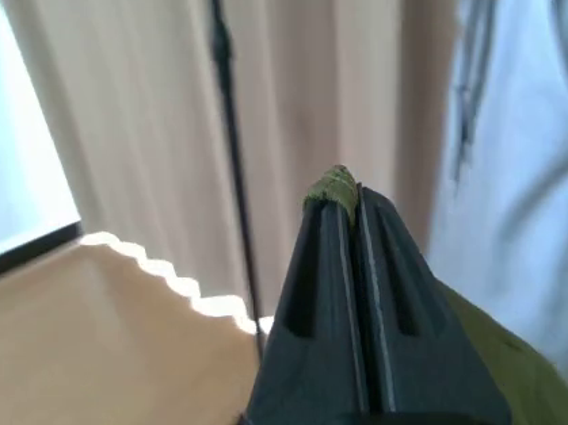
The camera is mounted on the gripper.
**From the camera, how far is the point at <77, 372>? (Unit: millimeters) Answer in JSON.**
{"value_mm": 1173}

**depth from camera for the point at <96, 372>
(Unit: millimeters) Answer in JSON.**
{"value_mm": 1163}

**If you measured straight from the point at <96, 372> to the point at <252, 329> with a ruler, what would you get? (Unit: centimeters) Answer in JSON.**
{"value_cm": 41.7}

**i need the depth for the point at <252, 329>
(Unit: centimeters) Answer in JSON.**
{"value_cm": 120.1}

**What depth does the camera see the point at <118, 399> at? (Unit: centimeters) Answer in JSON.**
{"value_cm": 107.9}

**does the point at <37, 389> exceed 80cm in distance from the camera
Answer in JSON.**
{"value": true}

